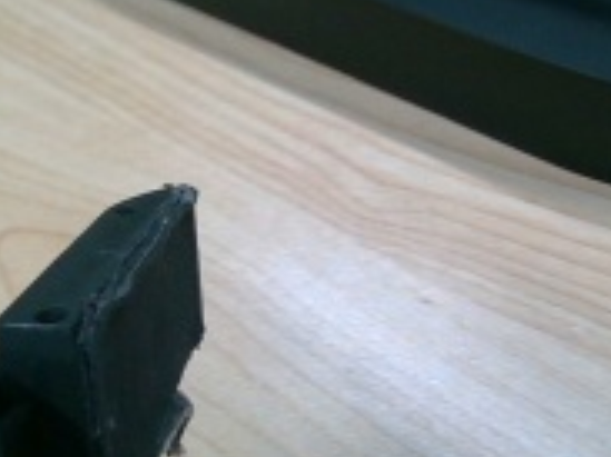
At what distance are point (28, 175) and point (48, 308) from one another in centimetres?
12.7

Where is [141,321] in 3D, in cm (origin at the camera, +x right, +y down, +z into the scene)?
(-1.8, 1.0, 8.3)

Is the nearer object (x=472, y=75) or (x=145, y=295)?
(x=145, y=295)

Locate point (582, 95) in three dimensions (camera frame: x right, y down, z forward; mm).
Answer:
(63, -30, 158)

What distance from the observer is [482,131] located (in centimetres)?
18.7

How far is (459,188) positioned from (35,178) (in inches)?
4.18

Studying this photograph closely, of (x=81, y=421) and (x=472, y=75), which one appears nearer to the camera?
(x=81, y=421)

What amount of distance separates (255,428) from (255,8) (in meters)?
0.12

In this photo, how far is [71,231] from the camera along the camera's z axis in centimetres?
17.7

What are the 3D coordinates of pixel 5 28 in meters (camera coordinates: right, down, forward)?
(-0.092, -0.062, 0.232)

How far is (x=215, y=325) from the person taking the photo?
0.515 ft

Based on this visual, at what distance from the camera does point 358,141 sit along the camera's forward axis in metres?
0.19

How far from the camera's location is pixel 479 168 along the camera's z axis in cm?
18.0

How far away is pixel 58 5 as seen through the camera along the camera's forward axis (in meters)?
0.24

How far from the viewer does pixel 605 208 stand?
0.553ft

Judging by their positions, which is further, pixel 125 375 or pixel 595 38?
pixel 595 38

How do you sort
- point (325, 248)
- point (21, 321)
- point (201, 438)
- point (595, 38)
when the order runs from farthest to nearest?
point (595, 38), point (325, 248), point (201, 438), point (21, 321)

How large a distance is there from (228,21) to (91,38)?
4.2cm

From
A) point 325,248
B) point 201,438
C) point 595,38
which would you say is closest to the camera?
point 201,438

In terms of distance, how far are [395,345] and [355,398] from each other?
1.4 centimetres

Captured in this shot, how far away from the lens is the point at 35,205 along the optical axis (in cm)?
18.3

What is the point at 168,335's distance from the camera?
0.304 feet
